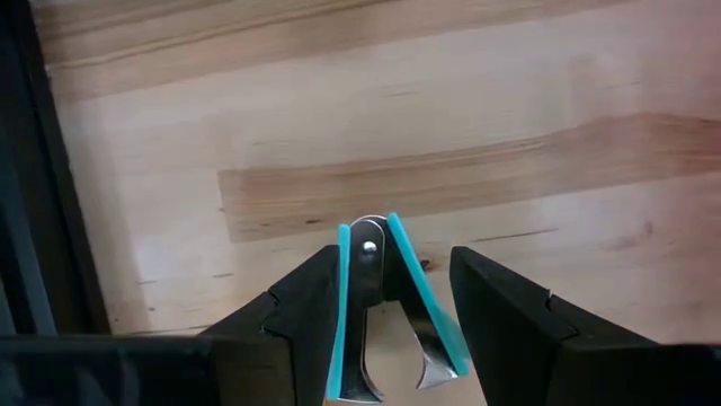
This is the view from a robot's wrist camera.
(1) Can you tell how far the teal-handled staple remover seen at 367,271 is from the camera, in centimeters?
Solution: approximately 11.9 cm
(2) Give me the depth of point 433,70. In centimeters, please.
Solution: approximately 12.2 cm
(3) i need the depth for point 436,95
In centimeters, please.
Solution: approximately 12.3 cm
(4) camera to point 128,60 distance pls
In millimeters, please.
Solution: approximately 123 mm
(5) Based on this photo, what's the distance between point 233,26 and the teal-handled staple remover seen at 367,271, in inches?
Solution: approximately 3.7 in
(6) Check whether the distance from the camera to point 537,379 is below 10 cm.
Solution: yes
